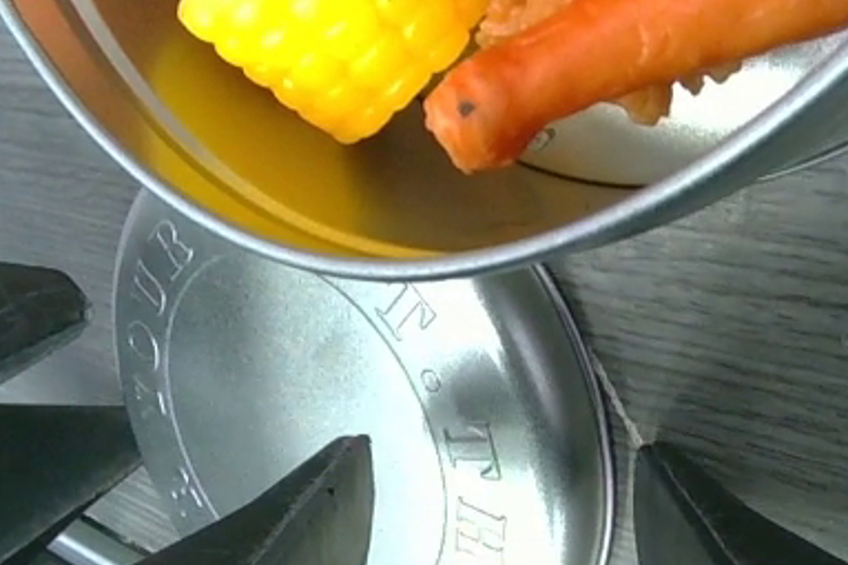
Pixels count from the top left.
Prompt: how far is the lid seen at (253, 357) away from the gripper tips
Response: The gap between the jaw tips and the lid seen at (253, 357) is about 6.4 centimetres.

